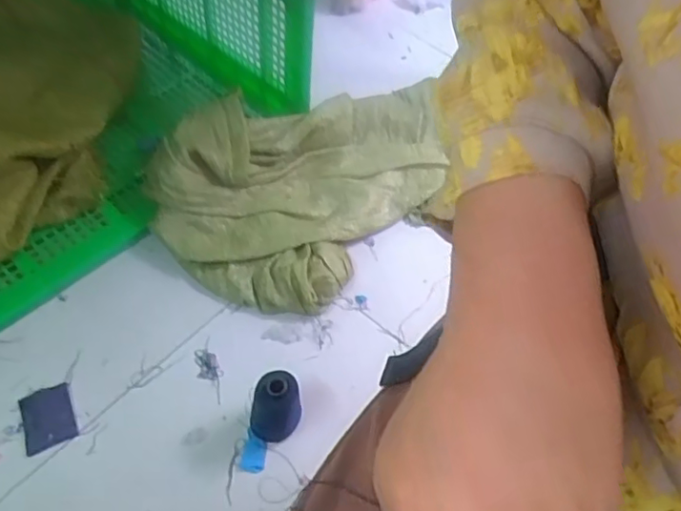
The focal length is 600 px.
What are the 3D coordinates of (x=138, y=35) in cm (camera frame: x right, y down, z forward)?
(-39.3, -42.8, 116.6)

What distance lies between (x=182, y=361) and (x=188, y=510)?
0.198 m

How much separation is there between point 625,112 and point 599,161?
0.021m

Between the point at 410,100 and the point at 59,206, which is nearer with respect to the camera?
the point at 59,206

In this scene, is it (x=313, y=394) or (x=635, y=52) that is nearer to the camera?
(x=635, y=52)

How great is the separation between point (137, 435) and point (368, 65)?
0.880 meters

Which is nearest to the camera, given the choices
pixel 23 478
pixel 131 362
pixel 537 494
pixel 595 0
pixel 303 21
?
pixel 537 494

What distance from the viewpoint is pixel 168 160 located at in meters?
0.877

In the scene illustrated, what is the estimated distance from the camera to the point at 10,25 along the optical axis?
963 millimetres

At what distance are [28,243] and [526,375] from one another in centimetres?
87.5

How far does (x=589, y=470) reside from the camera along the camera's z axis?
0.176 meters

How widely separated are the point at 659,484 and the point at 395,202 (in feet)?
2.530

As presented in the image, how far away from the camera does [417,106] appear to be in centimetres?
108.3

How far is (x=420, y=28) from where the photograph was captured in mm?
1334

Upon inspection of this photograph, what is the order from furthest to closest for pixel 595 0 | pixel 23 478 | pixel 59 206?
pixel 59 206
pixel 23 478
pixel 595 0

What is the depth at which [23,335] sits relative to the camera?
82.7 cm

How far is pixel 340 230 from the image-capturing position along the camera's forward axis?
3.028ft

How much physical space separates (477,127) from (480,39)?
2.05 inches

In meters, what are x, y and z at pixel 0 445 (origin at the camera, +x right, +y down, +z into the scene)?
(-0.419, 0.235, 0.738)

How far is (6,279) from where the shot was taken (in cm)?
86.5

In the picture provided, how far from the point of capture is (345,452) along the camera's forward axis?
318 millimetres

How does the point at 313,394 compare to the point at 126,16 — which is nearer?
the point at 313,394

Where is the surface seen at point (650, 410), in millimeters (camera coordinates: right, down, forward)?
(119, 59, 229)
